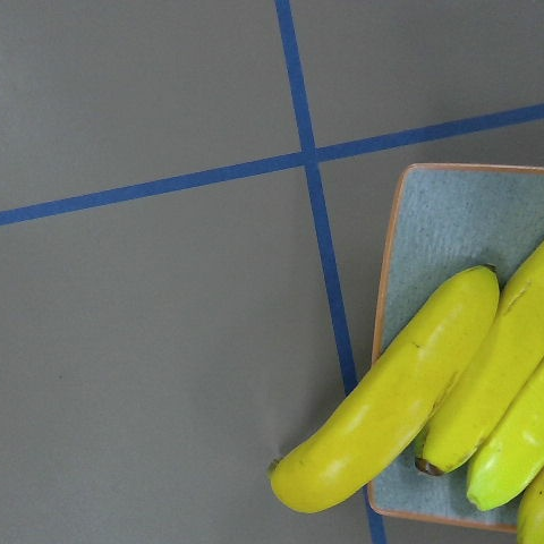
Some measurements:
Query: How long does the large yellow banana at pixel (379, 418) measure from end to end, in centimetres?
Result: 18.4
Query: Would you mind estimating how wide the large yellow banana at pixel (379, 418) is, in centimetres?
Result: 4.2
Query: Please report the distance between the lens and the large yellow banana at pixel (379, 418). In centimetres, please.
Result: 30.5
